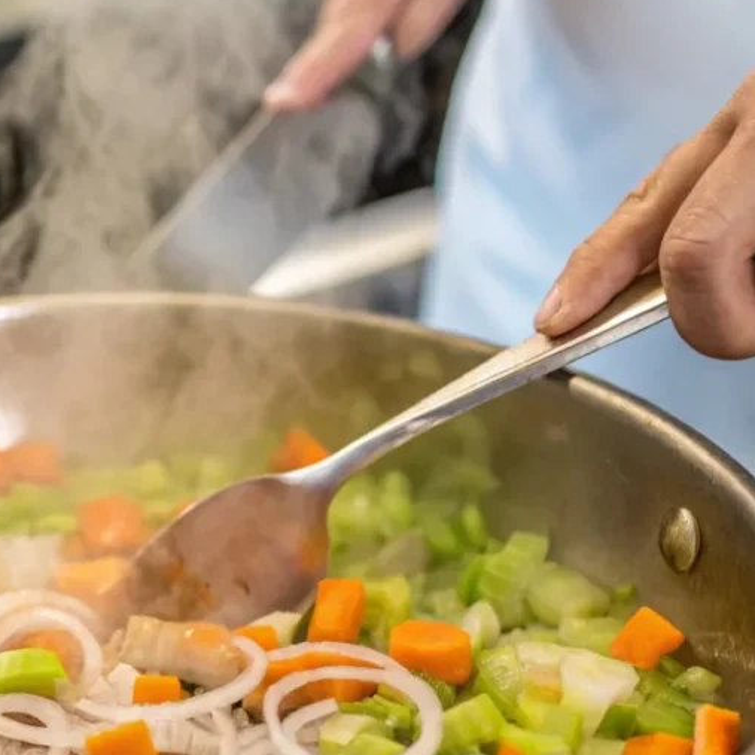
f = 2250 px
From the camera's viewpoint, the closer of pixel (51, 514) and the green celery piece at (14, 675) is the green celery piece at (14, 675).
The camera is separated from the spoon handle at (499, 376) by 24.6 inches.
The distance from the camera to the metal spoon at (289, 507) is 26.3 inches.
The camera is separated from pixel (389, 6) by 30.7 inches.
